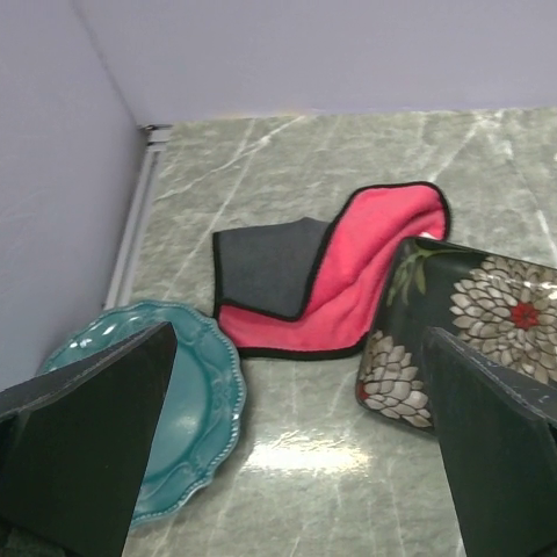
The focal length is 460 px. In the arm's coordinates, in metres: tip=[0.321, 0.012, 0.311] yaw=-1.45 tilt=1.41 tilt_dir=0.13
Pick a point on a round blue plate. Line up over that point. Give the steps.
Round blue plate: pixel (195, 407)
Where the gripper would land: (332, 468)
Offset right in the image ≈ -0.126 m
Offset up in the image ≈ 0.050 m
Image right, in the arm's axes = (cos(yaw), sin(yaw)) = (cos(-1.45), sin(-1.45)) = (0.121, -0.993)
Image up, in the arm's axes = (-sin(yaw), cos(yaw)) = (0.993, 0.121)
Move = offset right · image right + offset up · image up = -0.126 · (0.121, -0.993) + 0.050 · (0.993, 0.121) = (0.034, 0.131) m
New position = tip + move = (0.321, 0.012) + (0.034, 0.131) = (0.355, 0.143) m
Distance to move = √(0.034² + 0.131²) = 0.135 m
Lined up already (within 0.02 m)? 0.135 ≥ 0.02, so no
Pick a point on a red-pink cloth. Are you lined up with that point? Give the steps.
Red-pink cloth: pixel (352, 279)
Where the gripper would land: (332, 468)
Offset right in the image ≈ 0.022 m
Offset up in the image ≈ 0.185 m
Image right, in the arm's axes = (cos(yaw), sin(yaw)) = (cos(-1.45), sin(-1.45)) = (0.121, -0.993)
Image up, in the arm's axes = (-sin(yaw), cos(yaw)) = (0.993, 0.121)
Move = offset right · image right + offset up · image up = 0.022 · (0.121, -0.993) + 0.185 · (0.993, 0.121) = (0.186, 0.001) m
New position = tip + move = (0.321, 0.012) + (0.186, 0.001) = (0.507, 0.013) m
Distance to move = √(0.186² + 0.001²) = 0.186 m
Lined up (within 0.02 m)? 0.186 ≥ 0.02, so no
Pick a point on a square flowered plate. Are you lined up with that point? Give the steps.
Square flowered plate: pixel (491, 325)
Where the gripper would land: (332, 468)
Offset right in the image ≈ 0.158 m
Offset up in the image ≈ 0.130 m
Image right, in the arm's axes = (cos(yaw), sin(yaw)) = (cos(-1.45), sin(-1.45)) = (0.121, -0.993)
Image up, in the arm's axes = (-sin(yaw), cos(yaw)) = (0.993, 0.121)
Move = offset right · image right + offset up · image up = 0.158 · (0.121, -0.993) + 0.130 · (0.993, 0.121) = (0.148, -0.141) m
New position = tip + move = (0.321, 0.012) + (0.148, -0.141) = (0.469, -0.129) m
Distance to move = √(0.148² + (-0.141)²) = 0.204 m
Lined up (within 0.02 m)? 0.204 ≥ 0.02, so no
